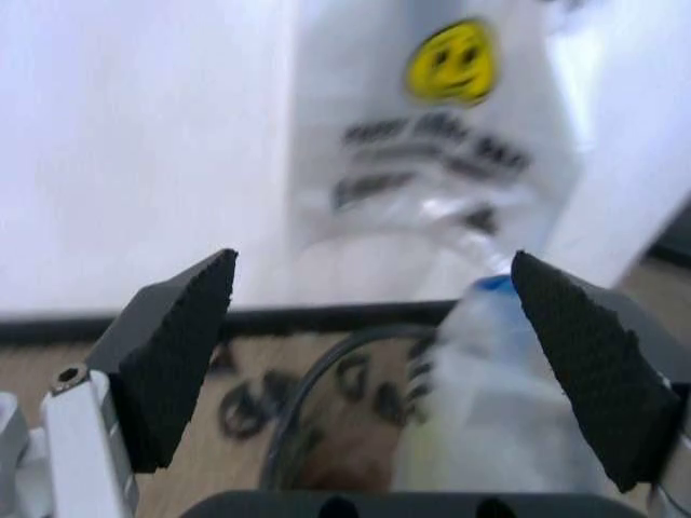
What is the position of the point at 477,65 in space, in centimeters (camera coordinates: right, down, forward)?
(13.3, -14.9, 34.9)

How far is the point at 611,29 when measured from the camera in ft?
1.24

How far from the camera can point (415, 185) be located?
44.0cm

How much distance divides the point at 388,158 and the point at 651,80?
1.094ft

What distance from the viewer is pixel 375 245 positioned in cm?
49.8

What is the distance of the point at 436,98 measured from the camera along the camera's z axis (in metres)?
0.37

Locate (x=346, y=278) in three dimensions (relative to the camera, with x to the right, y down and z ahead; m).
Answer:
(0.002, 0.018, 0.528)

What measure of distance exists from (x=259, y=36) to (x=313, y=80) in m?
0.06

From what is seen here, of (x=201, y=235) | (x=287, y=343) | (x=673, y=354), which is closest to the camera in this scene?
(x=673, y=354)

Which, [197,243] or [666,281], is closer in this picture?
[197,243]

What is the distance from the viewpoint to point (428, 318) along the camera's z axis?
0.62 metres

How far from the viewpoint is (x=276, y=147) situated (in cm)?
38.4

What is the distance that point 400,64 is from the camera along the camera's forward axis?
328mm

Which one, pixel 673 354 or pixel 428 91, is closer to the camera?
pixel 673 354

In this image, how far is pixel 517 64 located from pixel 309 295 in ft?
1.15

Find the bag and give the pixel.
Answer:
(506, 400)

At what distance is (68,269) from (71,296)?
4.1 centimetres

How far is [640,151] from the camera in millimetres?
490
